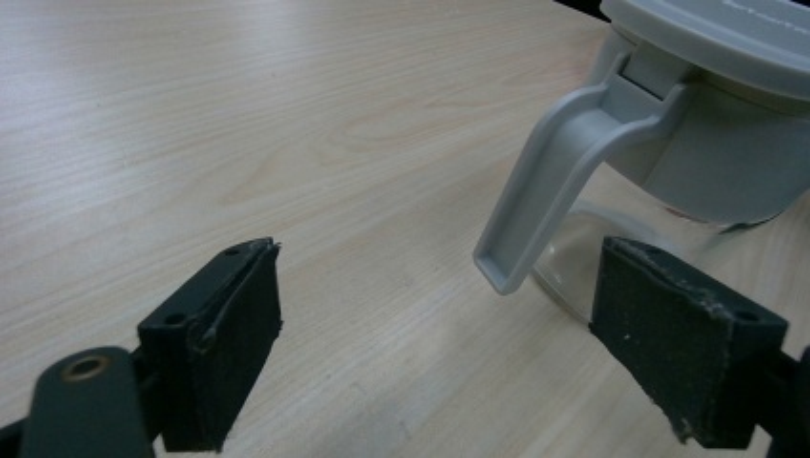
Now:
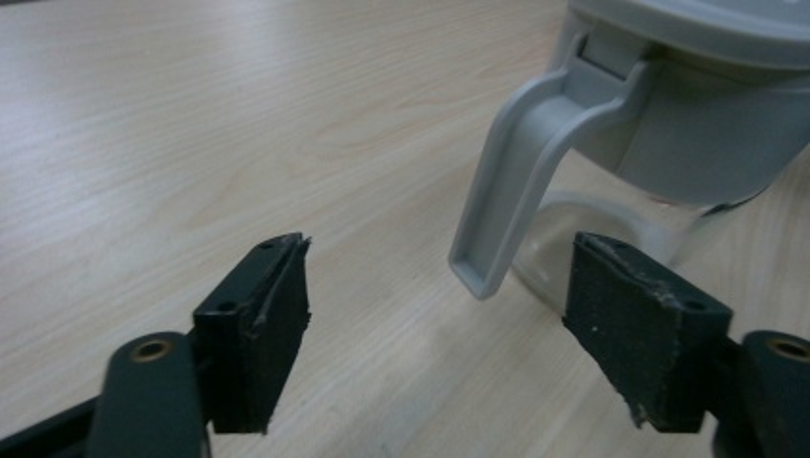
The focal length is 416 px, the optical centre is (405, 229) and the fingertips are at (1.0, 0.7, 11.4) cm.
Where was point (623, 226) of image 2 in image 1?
[640, 237]
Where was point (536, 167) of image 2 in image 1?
[572, 173]
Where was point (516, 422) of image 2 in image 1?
[527, 412]
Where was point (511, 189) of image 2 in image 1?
[543, 191]
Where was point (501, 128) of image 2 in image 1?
[540, 135]
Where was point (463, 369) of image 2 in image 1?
[478, 359]
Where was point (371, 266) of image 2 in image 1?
[396, 255]
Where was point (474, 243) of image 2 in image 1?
[499, 241]
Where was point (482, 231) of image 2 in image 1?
[510, 229]
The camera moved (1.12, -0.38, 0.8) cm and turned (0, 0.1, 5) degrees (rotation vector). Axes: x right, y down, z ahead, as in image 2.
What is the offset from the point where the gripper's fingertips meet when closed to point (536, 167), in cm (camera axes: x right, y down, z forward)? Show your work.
Match in image 1: (572, 173)
Lens distortion: small
Corrected for the turn = (572, 173) rotated by (0, -0.1, -5) degrees = (566, 159)
Disparity in x = 566 - 536 = 30 px
Pixels from centre = 566 - 405 = 161 px
Depth = (focal length * move right - pixels from centre * move ahead) / disparity = (416 * 1.12 - 161 * 0.8) / 30 = (465.92 - 128.8) / 30 = 337.12 / 30 = 11.2 cm
Right of the camera = (x - centre x) * depth / focal length = (536 - 405) * 11.2 / 416 = 3.5 cm
Down from the camera = (y - centre y) * depth / focal length = (167 - 229) * 11.2 / 416 = -1.7 cm
Offset = (right, down, depth) - fingertips = (3.5, -1.7, 11.2) - (1.0, 0.7, 11.4) = (2.5, -2.4, -0.2) cm
Would the fingertips close on that exact spot? no
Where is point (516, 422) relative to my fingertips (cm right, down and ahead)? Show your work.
Match in image 1: (527, 412)
Lens distortion: small
Corrected for the turn = (527, 412) rotated by (0, -0.1, -5) degrees = (542, 401)
Disparity in x = 542 - 516 = 26 px
Pixels from centre = 542 - 405 = 137 px
Depth = (focal length * move right - pixels from centre * move ahead) / disparity = (416 * 1.12 - 137 * 0.8) / 26 = (465.92 - 109.6) / 26 = 356.32 / 26 = 13.7 cm
Right of the camera = (x - centre x) * depth / focal length = (516 - 405) * 13.7 / 416 = 3.7 cm
Down from the camera = (y - centre y) * depth / focal length = (422 - 229) * 13.7 / 416 = 6.4 cm
Offset = (right, down, depth) - fingertips = (3.7, 6.4, 13.7) - (1.0, 0.7, 11.4) = (2.7, 5.7, 2.3) cm
Would the fingertips close on that exact spot? no
